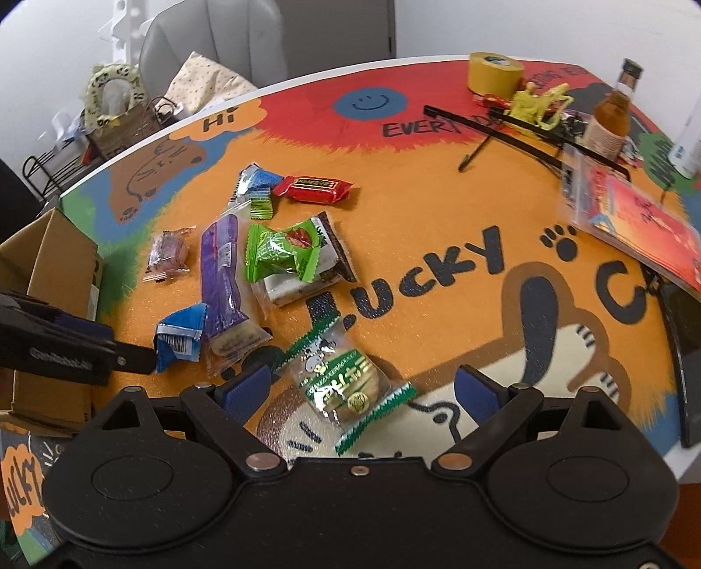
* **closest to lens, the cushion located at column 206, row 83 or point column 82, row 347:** point column 82, row 347
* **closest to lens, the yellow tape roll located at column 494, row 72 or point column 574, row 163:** point column 574, row 163
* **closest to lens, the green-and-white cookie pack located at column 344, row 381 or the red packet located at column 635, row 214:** the green-and-white cookie pack
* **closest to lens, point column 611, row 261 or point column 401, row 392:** point column 401, row 392
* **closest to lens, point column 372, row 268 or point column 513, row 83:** point column 372, row 268
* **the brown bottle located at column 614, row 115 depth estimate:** 10.0 inches
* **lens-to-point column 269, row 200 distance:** 11.5 inches
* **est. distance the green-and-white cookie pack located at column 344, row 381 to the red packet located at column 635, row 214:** 13.0 inches
